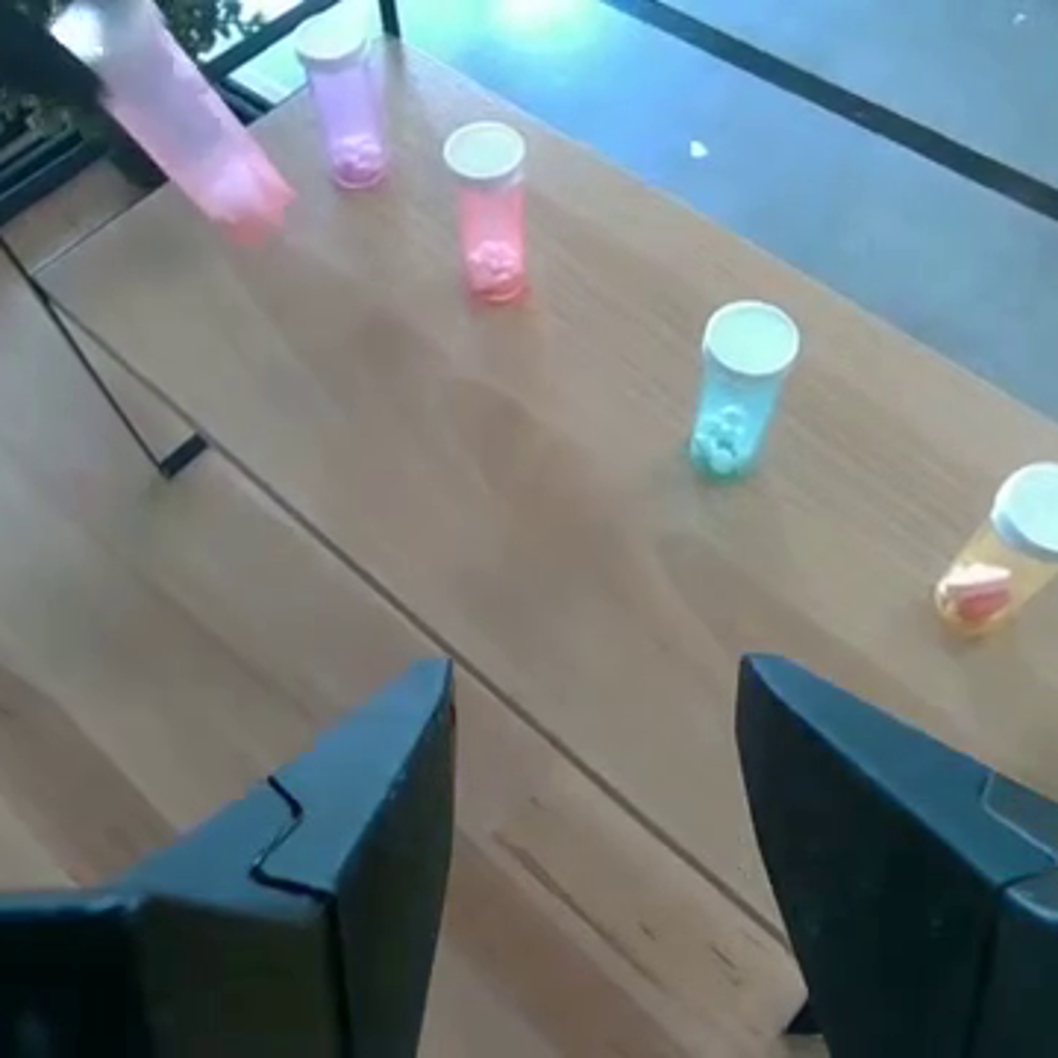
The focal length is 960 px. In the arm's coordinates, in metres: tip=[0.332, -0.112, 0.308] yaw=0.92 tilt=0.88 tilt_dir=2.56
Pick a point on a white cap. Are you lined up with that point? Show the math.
White cap: pixel (1047, 504)
Spot straight below the gripper: (611, 968)
Offset right in the image ≈ 0.114 m
Offset up in the image ≈ 0.088 m
Image right, in the arm's axes = (cos(yaw), sin(yaw)) = (cos(0.92), sin(0.92)) = (0.606, 0.796)
Image up, in the arm's axes = (-sin(yaw), cos(yaw)) = (-0.796, 0.606)
Move = offset right × image right + offset up × image up = 0.114 × (0.606, 0.796) + 0.088 × (-0.796, 0.606) = (-0.001, 0.144) m
Target = tip + move = (0.332, -0.112) + (-0.001, 0.144) = (0.331, 0.032) m
Distance to move = √((-0.001)² + 0.144²) = 0.144 m
Lined up (within 0.02 m)? 0.144 ≥ 0.02, so no
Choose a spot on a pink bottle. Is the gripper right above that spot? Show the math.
Pink bottle: pixel (486, 148)
Spot straight below the gripper: (611, 968)
Offset right in the image ≈ -0.032 m
Offset up in the image ≈ 0.226 m
Image right, in the arm's axes = (cos(yaw), sin(yaw)) = (cos(0.92), sin(0.92)) = (0.606, 0.796)
Image up, in the arm's axes = (-sin(yaw), cos(yaw)) = (-0.796, 0.606)
Move = offset right × image right + offset up × image up = -0.032 × (0.606, 0.796) + 0.226 × (-0.796, 0.606) = (-0.199, 0.111) m
Target = tip + move = (0.332, -0.112) + (-0.199, 0.111) = (0.133, -0.001) m
Distance to move = √((-0.199)² + 0.111²) = 0.228 m
Lined up (within 0.02 m)? 0.228 ≥ 0.02, so no
